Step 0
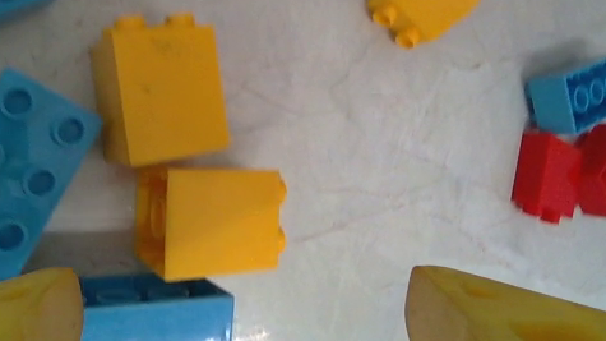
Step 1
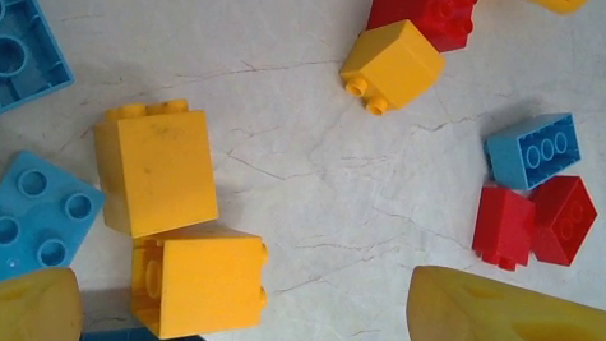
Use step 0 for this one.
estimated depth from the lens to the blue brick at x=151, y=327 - 6 inches
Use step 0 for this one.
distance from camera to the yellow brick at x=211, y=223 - 6 inches
